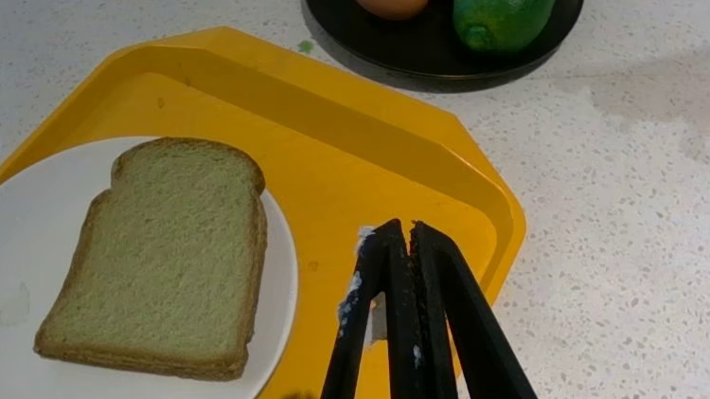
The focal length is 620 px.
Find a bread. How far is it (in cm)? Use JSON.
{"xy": [153, 310], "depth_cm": 32.1}
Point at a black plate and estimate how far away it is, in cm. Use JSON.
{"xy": [414, 47], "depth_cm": 42.8}
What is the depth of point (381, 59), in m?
0.41
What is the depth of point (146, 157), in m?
0.35
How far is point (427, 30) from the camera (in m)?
0.44
